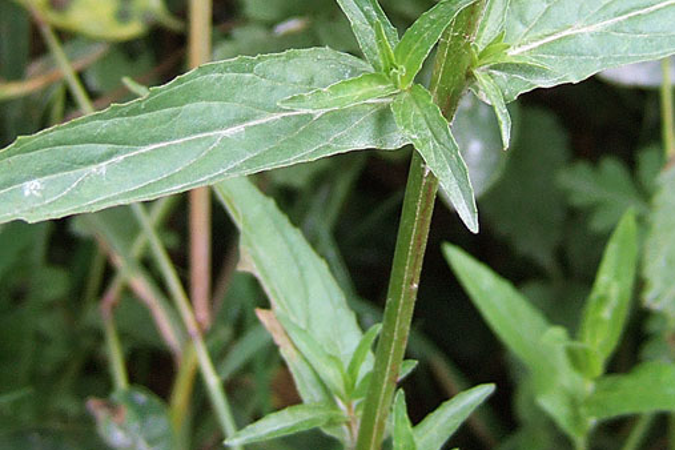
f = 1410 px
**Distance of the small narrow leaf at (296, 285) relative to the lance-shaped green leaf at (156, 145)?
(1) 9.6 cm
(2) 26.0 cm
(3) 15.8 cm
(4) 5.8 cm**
4

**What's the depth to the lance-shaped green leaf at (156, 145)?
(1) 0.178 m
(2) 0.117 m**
1

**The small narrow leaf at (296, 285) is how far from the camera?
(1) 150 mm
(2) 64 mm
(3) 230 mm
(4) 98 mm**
3

